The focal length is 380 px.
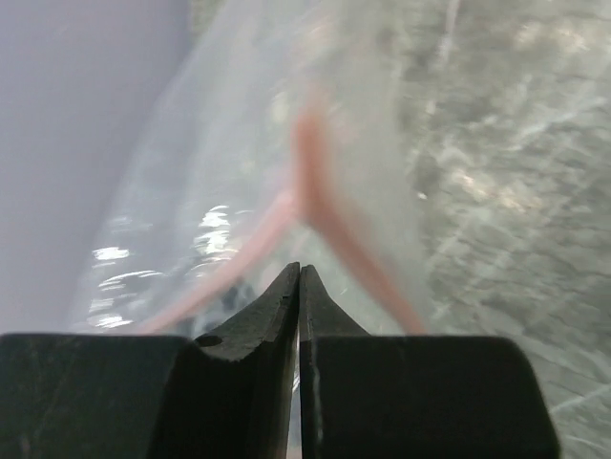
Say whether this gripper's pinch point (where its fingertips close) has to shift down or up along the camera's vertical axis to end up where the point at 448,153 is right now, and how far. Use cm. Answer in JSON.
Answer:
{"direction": "up", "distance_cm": 6.3}

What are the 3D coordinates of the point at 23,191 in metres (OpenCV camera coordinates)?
(-0.462, -0.057, 0.591)

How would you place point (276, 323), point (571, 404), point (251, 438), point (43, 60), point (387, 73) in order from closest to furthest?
point (251, 438), point (276, 323), point (571, 404), point (387, 73), point (43, 60)

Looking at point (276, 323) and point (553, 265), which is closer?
point (276, 323)

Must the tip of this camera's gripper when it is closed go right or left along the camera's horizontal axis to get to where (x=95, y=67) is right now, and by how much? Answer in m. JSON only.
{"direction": "left", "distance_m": 0.330}

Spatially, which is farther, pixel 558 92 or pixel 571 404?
pixel 571 404

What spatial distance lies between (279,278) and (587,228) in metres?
0.146

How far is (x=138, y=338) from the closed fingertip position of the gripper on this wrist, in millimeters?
116

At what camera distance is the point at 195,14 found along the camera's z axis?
0.553 meters

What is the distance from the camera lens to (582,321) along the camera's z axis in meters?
0.179

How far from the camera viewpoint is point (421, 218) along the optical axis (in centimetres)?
25.4

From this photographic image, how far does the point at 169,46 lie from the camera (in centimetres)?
61.2

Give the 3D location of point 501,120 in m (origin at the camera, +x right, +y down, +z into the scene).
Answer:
(0.099, -0.056, 0.195)

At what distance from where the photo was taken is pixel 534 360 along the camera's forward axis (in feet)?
0.668

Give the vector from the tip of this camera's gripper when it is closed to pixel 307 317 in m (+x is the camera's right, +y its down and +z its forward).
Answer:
(0.004, 0.003, -0.059)

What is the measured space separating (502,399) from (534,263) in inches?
7.57

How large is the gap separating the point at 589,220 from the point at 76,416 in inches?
7.96

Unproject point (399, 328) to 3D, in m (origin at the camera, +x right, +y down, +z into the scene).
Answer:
(0.068, 0.079, 0.292)

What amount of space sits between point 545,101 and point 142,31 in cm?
61.0

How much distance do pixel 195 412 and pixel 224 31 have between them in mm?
521

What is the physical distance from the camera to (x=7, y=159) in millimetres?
562

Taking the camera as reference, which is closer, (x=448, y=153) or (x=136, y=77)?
(x=448, y=153)

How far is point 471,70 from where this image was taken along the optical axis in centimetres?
20.4

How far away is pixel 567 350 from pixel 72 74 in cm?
68.5

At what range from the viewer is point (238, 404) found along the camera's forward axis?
52 mm

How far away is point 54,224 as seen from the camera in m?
0.635

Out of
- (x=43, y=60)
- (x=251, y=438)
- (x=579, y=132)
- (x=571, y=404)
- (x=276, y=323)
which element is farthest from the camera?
(x=43, y=60)
